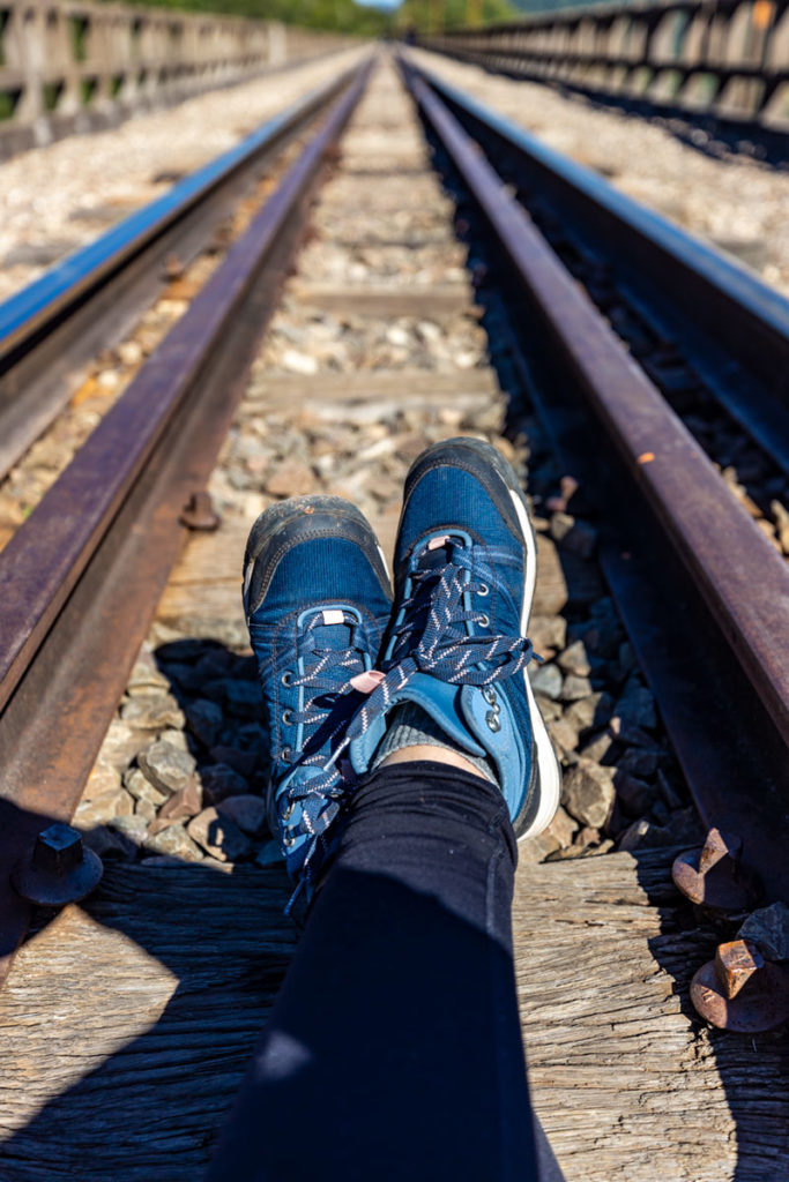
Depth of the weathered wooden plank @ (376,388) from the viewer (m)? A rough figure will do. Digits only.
3.44

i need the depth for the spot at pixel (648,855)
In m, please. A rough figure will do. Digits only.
1.92

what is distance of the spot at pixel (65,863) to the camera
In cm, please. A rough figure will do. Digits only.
185

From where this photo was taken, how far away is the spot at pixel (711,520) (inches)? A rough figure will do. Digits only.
86

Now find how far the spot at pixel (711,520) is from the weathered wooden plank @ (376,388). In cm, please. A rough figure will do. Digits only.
138

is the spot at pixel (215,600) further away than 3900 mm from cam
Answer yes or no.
No

